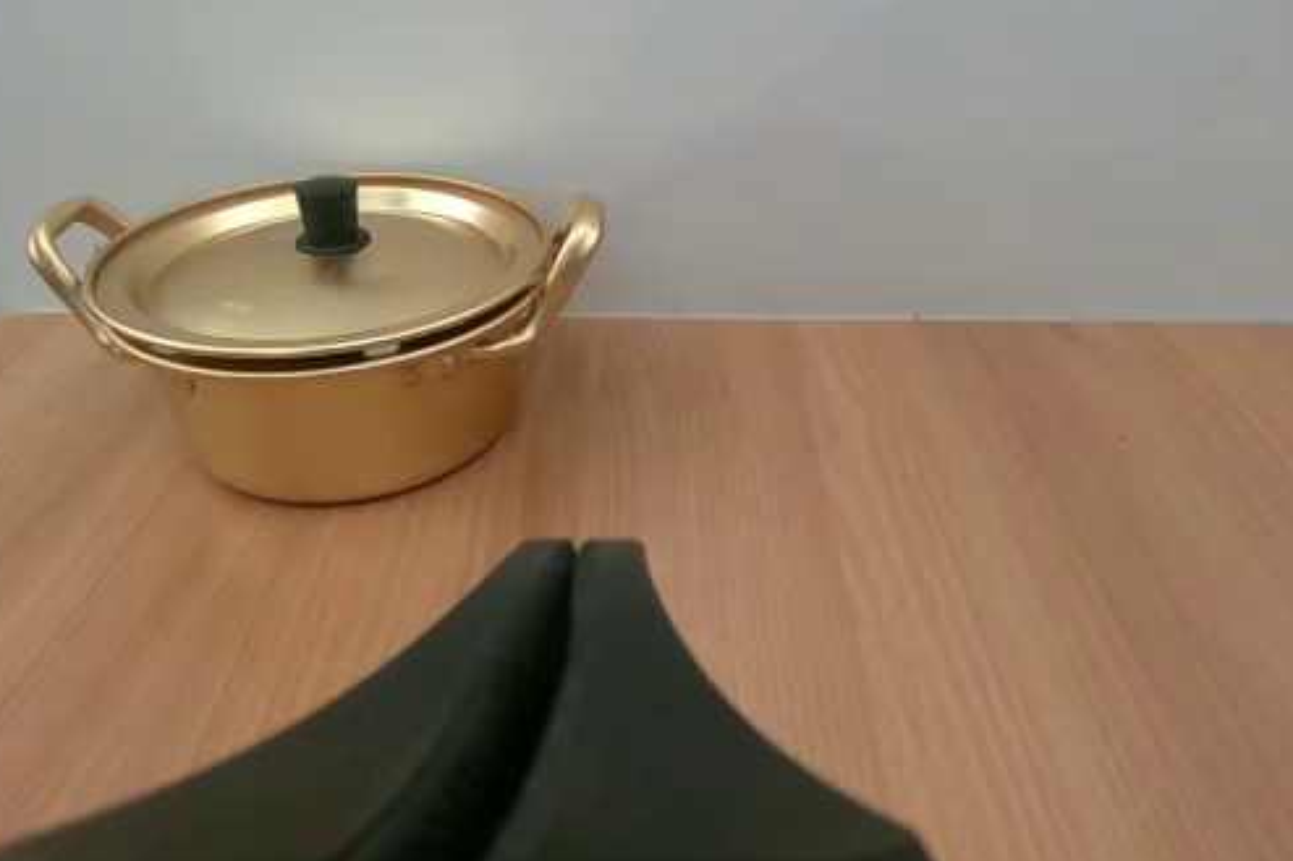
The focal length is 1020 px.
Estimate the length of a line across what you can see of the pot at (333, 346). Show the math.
Actual size ≈ 12.5 cm
Edges: (316, 179), (316, 501)
Size in pixels = 501 - 179 = 322 px
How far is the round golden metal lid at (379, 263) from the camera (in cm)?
35.3
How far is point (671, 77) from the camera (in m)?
0.451
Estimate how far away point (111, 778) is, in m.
0.269
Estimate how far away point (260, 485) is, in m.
0.368
